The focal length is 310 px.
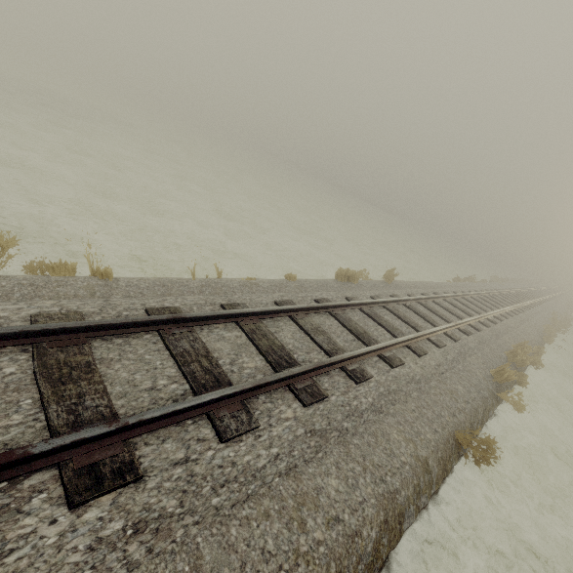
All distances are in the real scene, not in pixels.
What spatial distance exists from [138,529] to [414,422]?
454cm

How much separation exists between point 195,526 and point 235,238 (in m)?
11.8

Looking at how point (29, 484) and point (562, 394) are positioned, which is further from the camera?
point (562, 394)

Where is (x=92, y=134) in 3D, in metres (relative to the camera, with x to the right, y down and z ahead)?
(-11.78, -9.27, 18.66)

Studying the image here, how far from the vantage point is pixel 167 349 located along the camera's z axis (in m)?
4.40

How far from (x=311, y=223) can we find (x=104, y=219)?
16554 mm

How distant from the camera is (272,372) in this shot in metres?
4.90

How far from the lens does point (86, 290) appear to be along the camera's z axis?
16.5ft

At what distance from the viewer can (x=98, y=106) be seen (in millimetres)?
29488

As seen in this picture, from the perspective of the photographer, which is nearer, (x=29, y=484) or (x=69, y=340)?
(x=29, y=484)

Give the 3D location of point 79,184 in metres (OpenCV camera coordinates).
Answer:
(-7.71, -3.84, 11.52)

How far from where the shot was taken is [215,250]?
11688 mm

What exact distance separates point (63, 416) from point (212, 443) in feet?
4.82

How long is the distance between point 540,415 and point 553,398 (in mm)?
2734

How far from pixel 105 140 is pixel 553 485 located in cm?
2491

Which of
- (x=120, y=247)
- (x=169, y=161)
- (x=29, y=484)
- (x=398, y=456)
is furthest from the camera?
(x=169, y=161)

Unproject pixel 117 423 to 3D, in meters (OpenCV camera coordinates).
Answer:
(-1.60, 1.29, 2.99)

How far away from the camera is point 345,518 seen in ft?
11.6

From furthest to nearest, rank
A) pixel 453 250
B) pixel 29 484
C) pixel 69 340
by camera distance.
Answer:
pixel 453 250 > pixel 69 340 > pixel 29 484

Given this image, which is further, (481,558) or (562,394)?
(562,394)

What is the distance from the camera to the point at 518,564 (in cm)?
530

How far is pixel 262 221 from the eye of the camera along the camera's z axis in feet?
60.5
